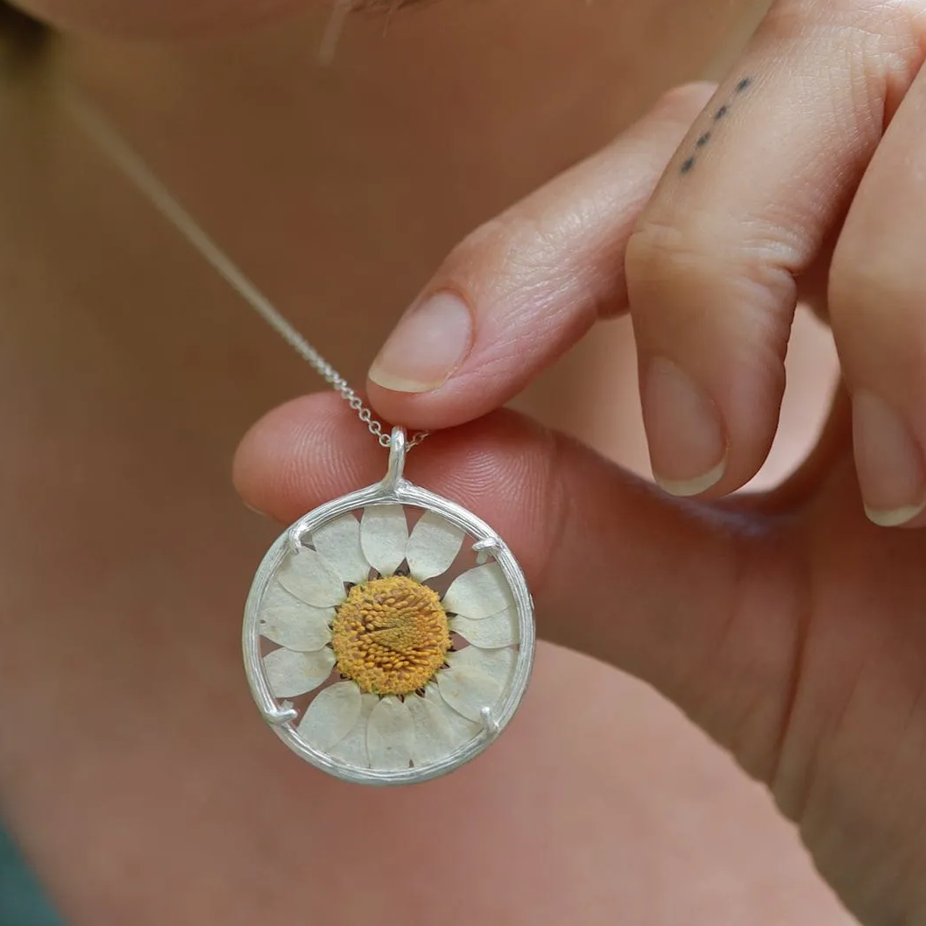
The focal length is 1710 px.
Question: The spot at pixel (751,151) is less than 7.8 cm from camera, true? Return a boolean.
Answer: false

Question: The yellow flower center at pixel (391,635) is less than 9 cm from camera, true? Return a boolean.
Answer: false

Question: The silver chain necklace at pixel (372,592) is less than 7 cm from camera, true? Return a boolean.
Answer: false

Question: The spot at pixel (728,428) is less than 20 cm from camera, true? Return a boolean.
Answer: true

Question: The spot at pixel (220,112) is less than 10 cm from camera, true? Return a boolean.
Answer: false

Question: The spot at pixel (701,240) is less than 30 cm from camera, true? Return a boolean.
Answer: true

